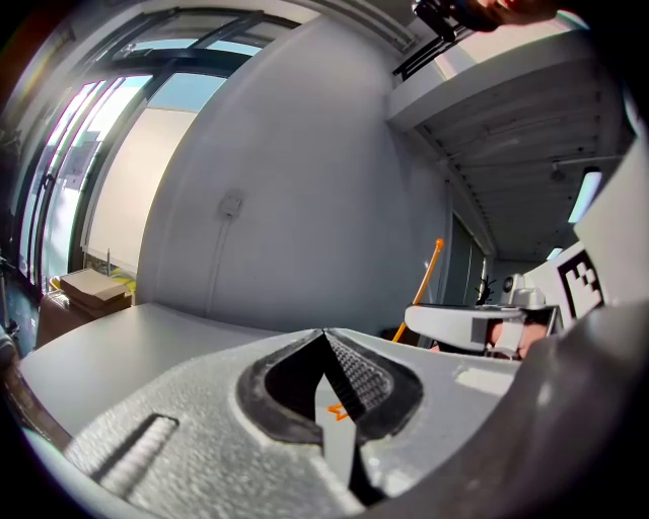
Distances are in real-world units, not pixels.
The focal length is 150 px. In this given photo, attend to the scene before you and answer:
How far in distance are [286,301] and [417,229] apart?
1.176m

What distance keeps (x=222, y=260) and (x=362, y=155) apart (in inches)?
40.76

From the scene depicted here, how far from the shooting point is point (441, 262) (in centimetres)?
145.1

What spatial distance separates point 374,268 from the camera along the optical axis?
3.208ft

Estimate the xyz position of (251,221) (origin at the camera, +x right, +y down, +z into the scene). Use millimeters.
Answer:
(-334, -167, 653)

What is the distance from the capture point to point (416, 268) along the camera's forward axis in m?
1.201

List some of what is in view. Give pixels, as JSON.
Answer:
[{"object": "star stick", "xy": [426, 278]}]

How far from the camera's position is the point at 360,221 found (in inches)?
35.86

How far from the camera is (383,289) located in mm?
1028

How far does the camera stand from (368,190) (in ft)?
3.051

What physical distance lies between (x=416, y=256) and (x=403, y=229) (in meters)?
0.291

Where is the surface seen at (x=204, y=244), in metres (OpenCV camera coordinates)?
(-0.527, -0.057, 0.567)

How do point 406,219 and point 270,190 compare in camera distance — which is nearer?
point 270,190

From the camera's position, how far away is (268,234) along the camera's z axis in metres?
0.689

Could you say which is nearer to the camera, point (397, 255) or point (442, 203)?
point (397, 255)

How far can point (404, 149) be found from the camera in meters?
1.105

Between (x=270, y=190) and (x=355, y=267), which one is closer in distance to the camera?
(x=270, y=190)

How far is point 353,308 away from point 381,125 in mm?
1443
